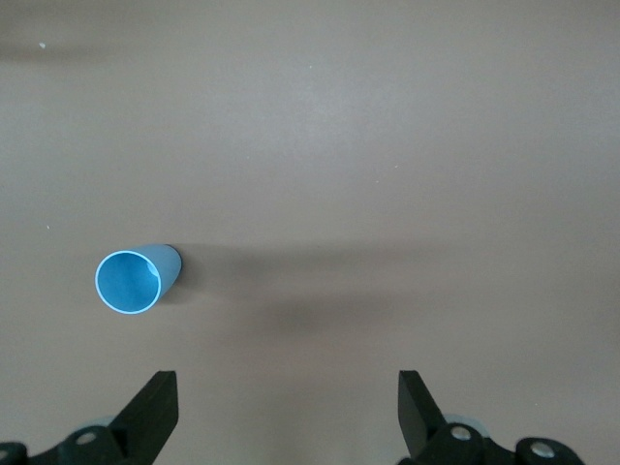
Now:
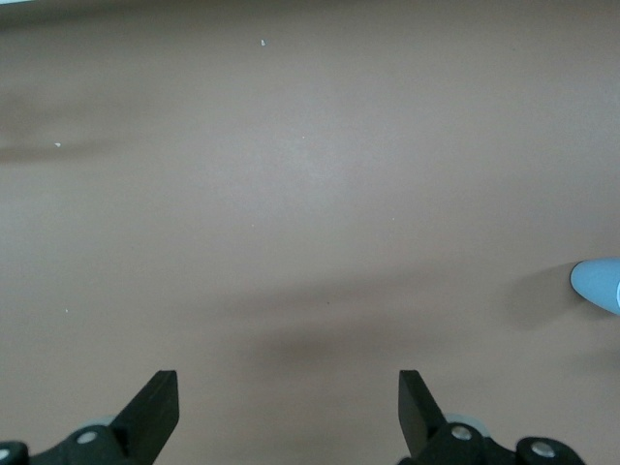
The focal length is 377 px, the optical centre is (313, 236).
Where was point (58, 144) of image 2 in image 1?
[43, 46]
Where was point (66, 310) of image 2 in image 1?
[48, 227]
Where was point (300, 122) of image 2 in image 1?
[309, 49]
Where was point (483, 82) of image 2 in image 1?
[514, 25]
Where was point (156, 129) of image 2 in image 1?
[152, 40]
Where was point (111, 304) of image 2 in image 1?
[95, 225]
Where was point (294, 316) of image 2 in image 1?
[282, 256]
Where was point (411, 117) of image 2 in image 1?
[429, 57]
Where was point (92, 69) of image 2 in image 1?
out of view
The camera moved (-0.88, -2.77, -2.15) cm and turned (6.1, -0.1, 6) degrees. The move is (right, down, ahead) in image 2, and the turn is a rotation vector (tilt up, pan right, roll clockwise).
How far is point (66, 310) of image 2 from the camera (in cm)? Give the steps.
In image 1: (48, 227)
Lens distortion: small
Without the rotation = (48, 227) rotated by (-6.1, 0.1, -6) degrees = (50, 295)
Shift in x = 50 - 66 = -16 px
Pixels from centre = 50 - 313 = -263 px
Depth = (focal length × move right - pixels from centre × move ahead) / shift = (377 × (-0.88) - (-263) × (-2.15)) / (-16) = (-331.76 - 565.45) / (-16) = -897.21 / (-16) = 56.1 cm
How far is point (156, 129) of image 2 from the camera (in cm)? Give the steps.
In image 1: (152, 40)
Lens distortion: small
Without the rotation = (152, 40) rotated by (-6.1, 0.1, -6) degrees = (143, 105)
Shift in y = 105 - 129 = -24 px
Pixels from centre = 105 - 236 = -131 px
Depth = (focal length × move down - pixels from centre × move ahead) / shift = (377 × (-2.77) - (-131) × (-2.15)) / (-24) = (-1044.29 - 281.65) / (-24) = -1325.94 / (-24) = 55.2 cm
